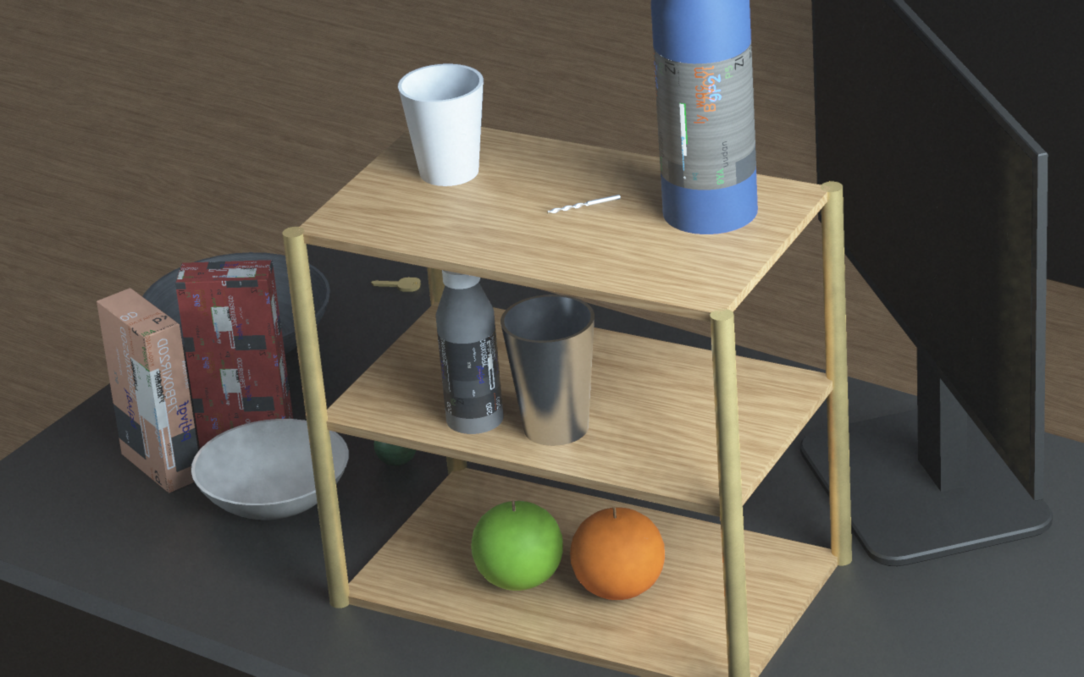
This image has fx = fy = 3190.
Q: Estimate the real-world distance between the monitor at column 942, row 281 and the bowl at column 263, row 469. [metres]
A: ~0.67 m.
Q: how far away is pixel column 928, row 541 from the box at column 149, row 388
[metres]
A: ~0.71 m.
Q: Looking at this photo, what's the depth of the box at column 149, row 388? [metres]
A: ~2.87 m.
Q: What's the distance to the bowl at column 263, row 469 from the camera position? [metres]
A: ~2.94 m.
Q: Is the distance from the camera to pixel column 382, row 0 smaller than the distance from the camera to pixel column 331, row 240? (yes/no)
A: No.
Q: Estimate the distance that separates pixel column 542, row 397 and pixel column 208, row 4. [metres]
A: ~3.55 m.
